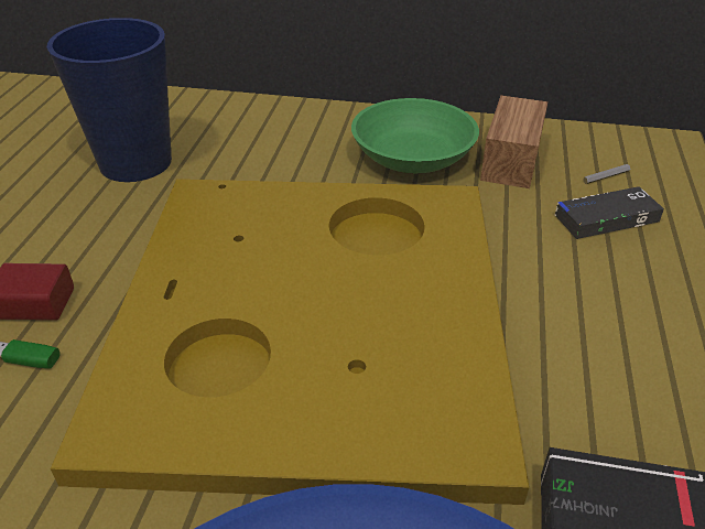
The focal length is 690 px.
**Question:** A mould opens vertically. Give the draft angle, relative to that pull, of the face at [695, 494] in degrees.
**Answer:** 90

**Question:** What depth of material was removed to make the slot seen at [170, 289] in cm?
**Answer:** 0.6

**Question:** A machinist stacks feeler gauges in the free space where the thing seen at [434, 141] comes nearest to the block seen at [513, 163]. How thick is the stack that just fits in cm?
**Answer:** 0.7

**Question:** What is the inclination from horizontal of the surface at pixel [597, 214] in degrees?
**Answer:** 1

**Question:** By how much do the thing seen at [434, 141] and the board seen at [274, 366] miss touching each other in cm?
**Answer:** 1.4

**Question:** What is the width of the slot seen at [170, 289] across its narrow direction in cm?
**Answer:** 0.4

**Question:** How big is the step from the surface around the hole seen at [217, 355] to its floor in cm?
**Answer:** 1.1

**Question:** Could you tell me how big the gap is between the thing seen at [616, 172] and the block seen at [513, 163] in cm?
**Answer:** 3.1

